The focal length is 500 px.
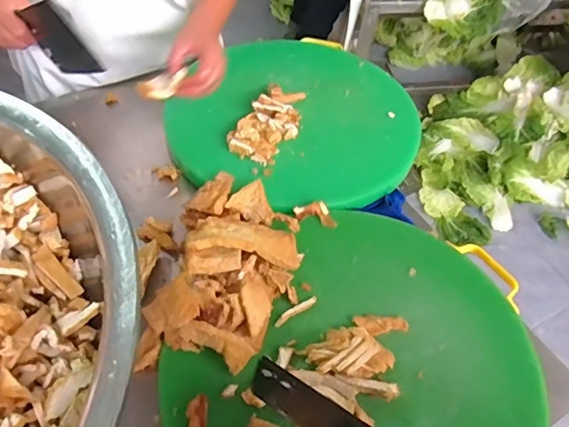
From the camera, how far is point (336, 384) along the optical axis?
0.514 m

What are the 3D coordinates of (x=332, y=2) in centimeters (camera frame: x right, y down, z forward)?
(18.4, -81.1, 190.8)

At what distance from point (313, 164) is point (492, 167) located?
4.508 feet

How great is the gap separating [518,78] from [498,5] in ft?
1.491

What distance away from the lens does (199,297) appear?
1.797 feet

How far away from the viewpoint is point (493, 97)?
2010mm

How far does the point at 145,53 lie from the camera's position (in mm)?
823

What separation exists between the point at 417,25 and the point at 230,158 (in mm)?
2181

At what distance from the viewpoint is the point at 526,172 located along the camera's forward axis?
191.5 cm

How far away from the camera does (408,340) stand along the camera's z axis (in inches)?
22.33

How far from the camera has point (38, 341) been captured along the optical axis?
0.478 meters

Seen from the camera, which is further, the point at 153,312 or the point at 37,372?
the point at 153,312

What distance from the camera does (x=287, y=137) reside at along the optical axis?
0.755 metres

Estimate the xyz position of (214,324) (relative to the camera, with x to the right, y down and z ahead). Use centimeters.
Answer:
(-7.5, 11.9, 53.3)

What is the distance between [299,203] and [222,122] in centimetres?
20.2

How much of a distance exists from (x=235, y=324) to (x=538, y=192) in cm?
174.6

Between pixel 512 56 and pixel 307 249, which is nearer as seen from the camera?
pixel 307 249

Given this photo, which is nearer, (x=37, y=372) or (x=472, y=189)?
(x=37, y=372)

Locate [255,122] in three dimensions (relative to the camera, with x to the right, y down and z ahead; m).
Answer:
(-0.044, -0.138, 0.755)

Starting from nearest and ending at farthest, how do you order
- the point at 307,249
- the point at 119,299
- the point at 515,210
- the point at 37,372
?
1. the point at 119,299
2. the point at 37,372
3. the point at 307,249
4. the point at 515,210

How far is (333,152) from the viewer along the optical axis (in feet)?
2.476

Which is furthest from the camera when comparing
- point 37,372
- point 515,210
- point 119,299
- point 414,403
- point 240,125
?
point 515,210

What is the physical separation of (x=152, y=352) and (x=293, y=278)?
0.183 m
